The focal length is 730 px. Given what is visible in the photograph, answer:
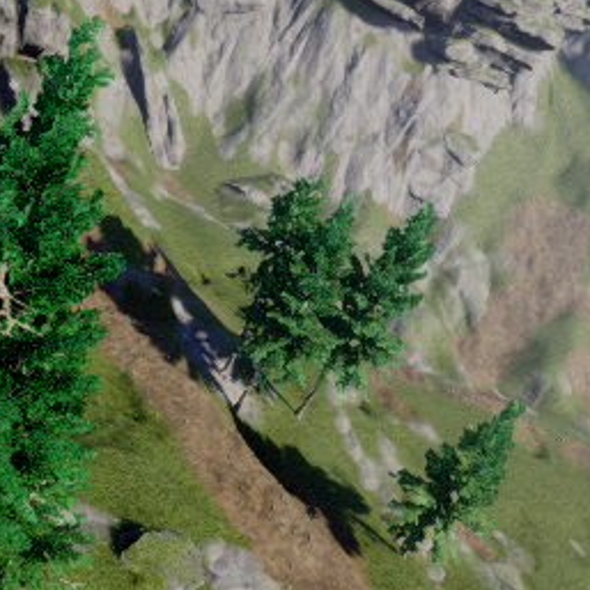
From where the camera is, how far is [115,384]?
36.1 m

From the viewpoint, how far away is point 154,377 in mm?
37397

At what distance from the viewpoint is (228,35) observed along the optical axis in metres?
76.7

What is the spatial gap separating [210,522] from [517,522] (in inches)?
1257

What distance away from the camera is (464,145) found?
83.4m

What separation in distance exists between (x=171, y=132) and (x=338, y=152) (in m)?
19.0

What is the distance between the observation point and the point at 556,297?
8516 centimetres

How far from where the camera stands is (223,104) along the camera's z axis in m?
77.2

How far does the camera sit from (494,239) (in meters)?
86.1

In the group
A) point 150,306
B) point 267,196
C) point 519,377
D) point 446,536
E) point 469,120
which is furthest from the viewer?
point 469,120

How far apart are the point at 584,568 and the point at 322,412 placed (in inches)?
832

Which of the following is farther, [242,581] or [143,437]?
[143,437]

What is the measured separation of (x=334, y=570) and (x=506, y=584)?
60.6ft

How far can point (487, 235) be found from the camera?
86.1 meters

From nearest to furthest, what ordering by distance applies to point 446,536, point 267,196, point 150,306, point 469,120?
point 446,536 < point 150,306 < point 267,196 < point 469,120

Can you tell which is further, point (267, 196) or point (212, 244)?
point (267, 196)

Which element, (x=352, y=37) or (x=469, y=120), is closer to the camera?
(x=352, y=37)

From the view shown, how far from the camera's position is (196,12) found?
75.5m

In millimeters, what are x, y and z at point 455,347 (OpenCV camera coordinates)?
(14996, 5033, 78887)

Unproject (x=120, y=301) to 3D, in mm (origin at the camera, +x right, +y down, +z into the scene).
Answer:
(-9984, 357, 40566)

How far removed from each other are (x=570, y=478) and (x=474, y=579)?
2360 cm

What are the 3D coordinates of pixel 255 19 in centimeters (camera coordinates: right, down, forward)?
(-450, -2933, 7773)

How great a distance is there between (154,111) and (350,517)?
1688 inches
